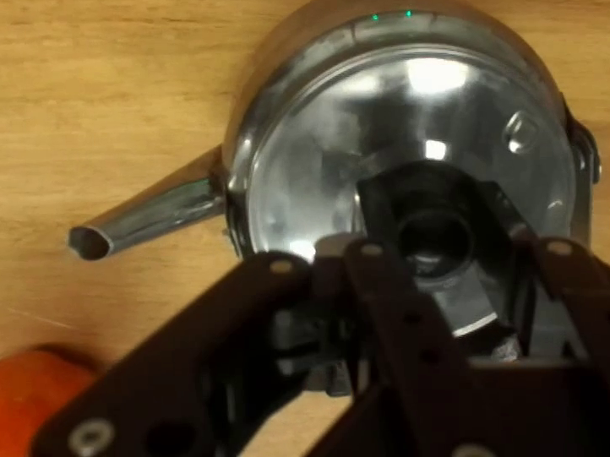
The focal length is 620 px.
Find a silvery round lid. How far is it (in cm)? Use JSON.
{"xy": [419, 100], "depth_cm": 15.9}
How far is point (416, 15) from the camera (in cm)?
16.2
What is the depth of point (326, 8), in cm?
17.4
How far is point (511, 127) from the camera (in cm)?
16.6
